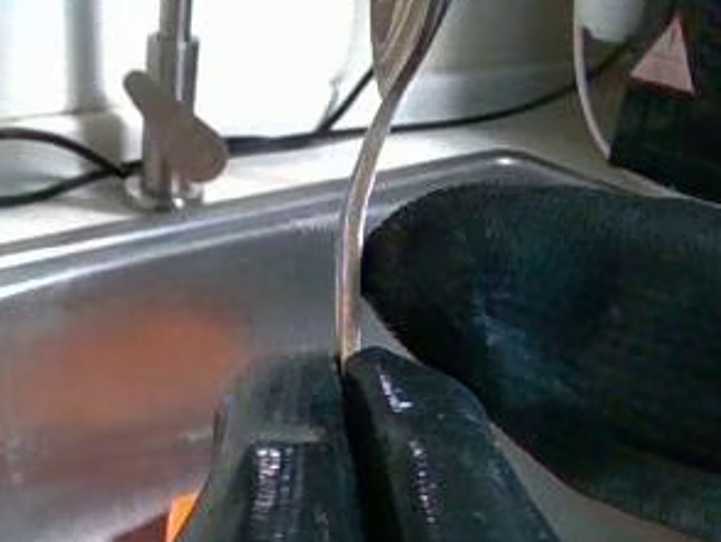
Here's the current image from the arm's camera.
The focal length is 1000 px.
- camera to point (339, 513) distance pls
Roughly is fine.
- 7 centimeters.
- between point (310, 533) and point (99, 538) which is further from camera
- Point (99, 538).
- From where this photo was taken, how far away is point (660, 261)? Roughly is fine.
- 11 centimeters.
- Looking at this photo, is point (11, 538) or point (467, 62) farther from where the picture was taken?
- Point (467, 62).
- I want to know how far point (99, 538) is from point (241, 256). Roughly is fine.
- 17 centimeters.
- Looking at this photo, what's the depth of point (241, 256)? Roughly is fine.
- 54 centimeters.
